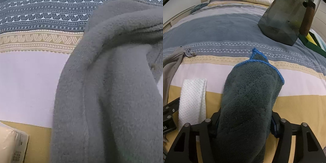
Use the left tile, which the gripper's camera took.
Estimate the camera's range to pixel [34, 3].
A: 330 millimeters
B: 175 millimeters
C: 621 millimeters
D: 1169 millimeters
B: 175 millimeters
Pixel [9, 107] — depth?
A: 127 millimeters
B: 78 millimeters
A: 127 millimeters
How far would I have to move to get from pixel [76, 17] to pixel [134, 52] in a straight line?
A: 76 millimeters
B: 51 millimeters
A: 76 millimeters
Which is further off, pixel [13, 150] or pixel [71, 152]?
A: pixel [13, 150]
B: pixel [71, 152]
A: pixel [13, 150]
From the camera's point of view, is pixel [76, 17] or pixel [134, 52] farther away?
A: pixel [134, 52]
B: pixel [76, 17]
B: pixel [76, 17]
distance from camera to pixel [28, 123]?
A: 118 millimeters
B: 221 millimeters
A: 118 millimeters
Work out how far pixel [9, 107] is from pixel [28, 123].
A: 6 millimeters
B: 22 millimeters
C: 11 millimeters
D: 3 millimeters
B: 22 millimeters
